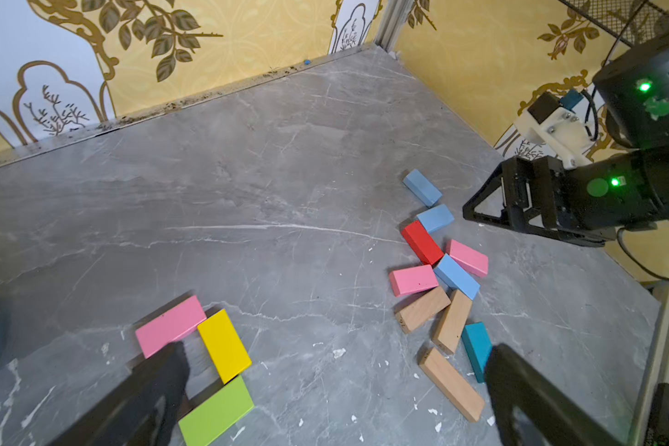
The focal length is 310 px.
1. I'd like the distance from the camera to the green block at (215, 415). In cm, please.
Roughly 28.0 cm from the viewpoint.
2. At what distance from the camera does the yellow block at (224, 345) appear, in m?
About 0.310 m.
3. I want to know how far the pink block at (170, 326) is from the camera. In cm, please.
Its depth is about 30.8 cm.
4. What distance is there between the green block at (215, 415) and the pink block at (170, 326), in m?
approx 0.089 m
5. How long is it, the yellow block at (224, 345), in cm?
It comes to about 6.1 cm.
